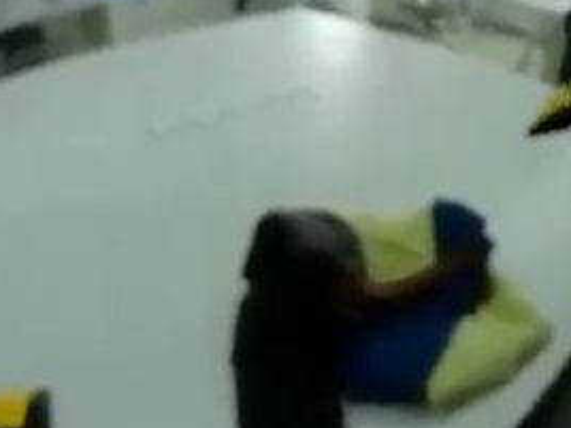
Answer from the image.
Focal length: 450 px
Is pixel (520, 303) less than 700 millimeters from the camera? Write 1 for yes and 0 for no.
1
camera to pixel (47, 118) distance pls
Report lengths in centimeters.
Pixel (47, 118) sits about 71.3 centimeters away.
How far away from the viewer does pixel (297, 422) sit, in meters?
Depth: 0.260 meters.
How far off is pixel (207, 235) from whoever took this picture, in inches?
It's about 17.5 inches away.
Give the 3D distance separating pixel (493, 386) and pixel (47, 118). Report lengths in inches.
Close to 30.2 inches.
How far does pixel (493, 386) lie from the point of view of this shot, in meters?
Its depth is about 0.286 meters.
